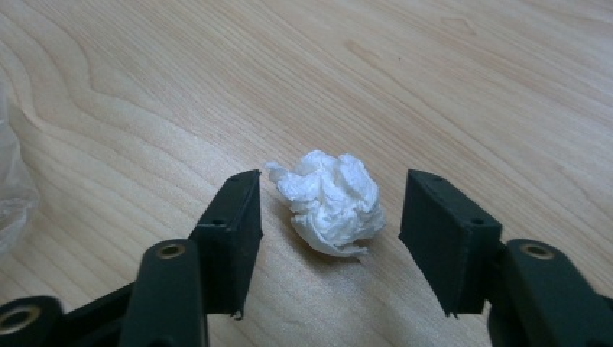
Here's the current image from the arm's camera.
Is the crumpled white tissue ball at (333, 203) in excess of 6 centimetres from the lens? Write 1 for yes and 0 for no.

1

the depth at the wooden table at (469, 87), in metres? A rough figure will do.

Close to 0.16 metres.

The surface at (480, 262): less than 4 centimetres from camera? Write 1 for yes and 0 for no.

0

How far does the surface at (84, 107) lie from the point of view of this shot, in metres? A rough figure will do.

Depth: 0.14 metres.

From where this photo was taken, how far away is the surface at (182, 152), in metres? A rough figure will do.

Looks like 0.13 metres.

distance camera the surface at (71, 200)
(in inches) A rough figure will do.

Its depth is about 5 inches.

